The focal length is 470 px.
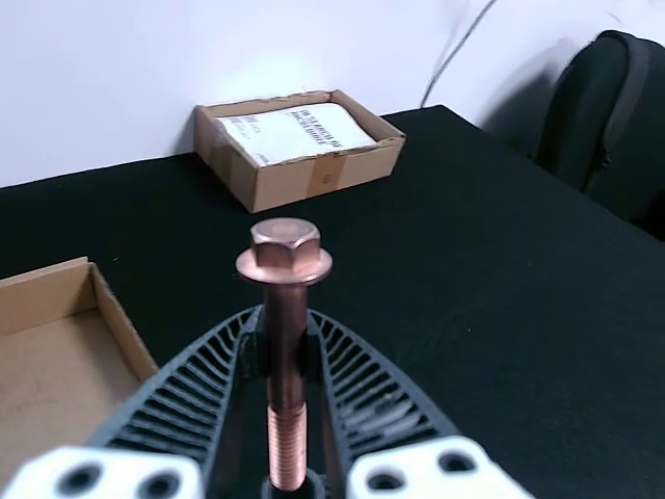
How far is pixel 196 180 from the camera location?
551 mm

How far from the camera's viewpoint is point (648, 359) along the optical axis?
46.5cm

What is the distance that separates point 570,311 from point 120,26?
0.553 metres

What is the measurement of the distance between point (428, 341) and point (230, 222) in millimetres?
234

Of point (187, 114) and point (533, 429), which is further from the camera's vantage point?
point (187, 114)

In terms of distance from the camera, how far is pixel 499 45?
0.831 metres

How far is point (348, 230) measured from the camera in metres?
0.549

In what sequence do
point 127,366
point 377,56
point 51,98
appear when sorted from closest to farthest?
point 127,366
point 51,98
point 377,56

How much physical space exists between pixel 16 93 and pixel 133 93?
11.1 cm

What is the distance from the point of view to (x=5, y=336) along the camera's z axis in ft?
1.109

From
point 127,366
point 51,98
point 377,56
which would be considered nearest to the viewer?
point 127,366

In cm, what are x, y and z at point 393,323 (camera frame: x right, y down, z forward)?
(5.8, 7.2, 44.4)

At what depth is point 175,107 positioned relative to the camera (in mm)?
556

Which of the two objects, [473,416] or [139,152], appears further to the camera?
[139,152]

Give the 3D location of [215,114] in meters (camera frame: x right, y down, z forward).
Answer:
(-0.145, -0.164, 0.583)

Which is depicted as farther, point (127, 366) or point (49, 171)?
point (49, 171)

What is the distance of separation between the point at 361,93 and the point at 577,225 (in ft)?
1.181

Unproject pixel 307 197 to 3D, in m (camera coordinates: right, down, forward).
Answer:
(-0.030, -0.060, 0.559)

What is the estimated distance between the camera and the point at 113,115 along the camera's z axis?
0.522 metres

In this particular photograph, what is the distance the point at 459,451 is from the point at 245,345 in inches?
2.17

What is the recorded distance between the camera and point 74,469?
7.3cm

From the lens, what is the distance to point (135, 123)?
54.0cm

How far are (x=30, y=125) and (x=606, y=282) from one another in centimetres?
65.4
